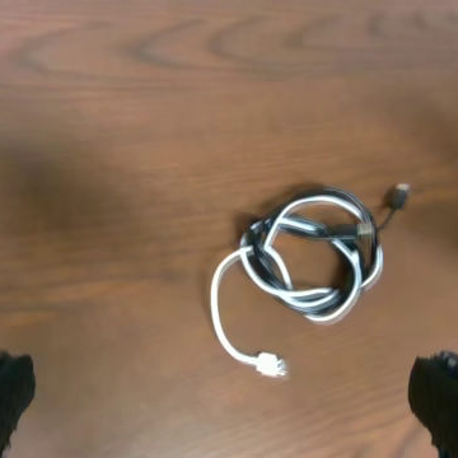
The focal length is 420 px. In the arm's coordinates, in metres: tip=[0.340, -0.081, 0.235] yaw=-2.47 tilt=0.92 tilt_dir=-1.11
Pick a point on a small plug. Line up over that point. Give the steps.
Small plug: pixel (270, 364)
Where the gripper would land: (132, 407)
Error right in the picture ≈ 0.110 m
Error up in the picture ≈ 0.035 m
Picture right, in the arm's axes = (cos(yaw), sin(yaw)) = (cos(-2.47), sin(-2.47)) = (-0.783, -0.622)
Picture up, in the arm's axes = (-sin(yaw), cos(yaw)) = (0.622, -0.783)
Move = error right × picture right + error up × picture up = 0.110 × (-0.783, -0.622) + 0.035 × (0.622, -0.783) = (-0.064, -0.096) m
Target = tip + move = (0.340, -0.081) + (-0.064, -0.096) = (0.276, -0.177) m
Distance to move = √((-0.064)² + (-0.096)²) = 0.115 m
Lined up before moving (within 0.02 m)? 0.115 ≥ 0.02, so no
